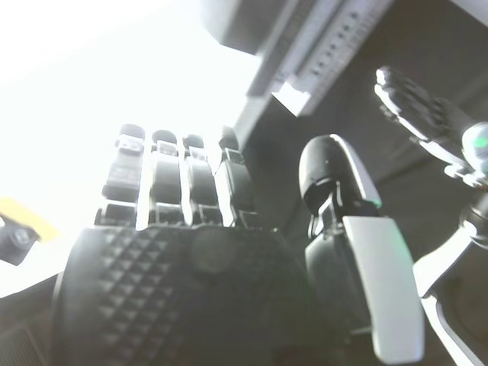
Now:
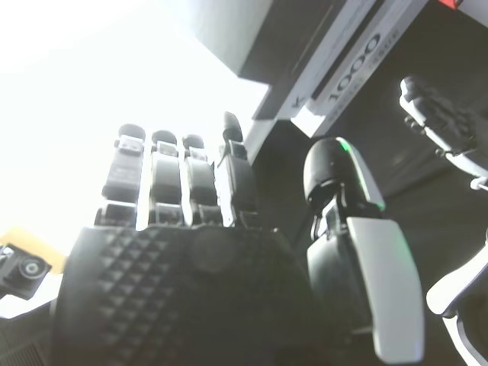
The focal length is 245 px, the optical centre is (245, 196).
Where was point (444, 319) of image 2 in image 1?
[423, 299]
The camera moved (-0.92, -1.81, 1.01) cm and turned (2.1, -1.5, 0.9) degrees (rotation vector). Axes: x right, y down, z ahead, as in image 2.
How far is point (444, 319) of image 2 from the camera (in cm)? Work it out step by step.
Same point in image 1: (423, 299)
Lens distortion: too large to triangulate
Estimated depth ~ 43.7 cm
